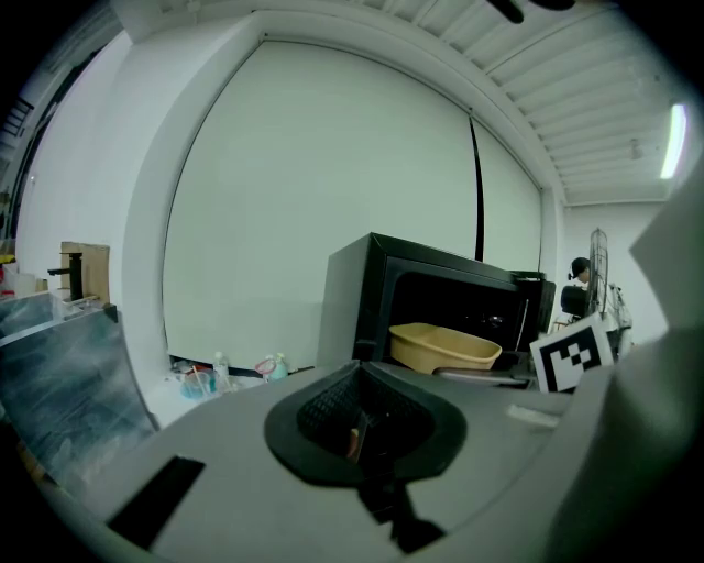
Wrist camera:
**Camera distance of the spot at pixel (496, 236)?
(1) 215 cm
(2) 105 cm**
2

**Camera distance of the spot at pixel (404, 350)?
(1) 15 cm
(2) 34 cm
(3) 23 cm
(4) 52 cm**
3

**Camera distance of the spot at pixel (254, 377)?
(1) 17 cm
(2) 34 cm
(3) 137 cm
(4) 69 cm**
4

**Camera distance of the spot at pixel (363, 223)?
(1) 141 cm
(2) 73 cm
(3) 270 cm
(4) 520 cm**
2

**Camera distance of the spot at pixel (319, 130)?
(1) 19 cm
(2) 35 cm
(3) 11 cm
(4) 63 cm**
4

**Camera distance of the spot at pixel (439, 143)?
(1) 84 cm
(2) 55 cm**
1

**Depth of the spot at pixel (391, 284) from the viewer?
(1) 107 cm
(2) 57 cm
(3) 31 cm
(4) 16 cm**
4

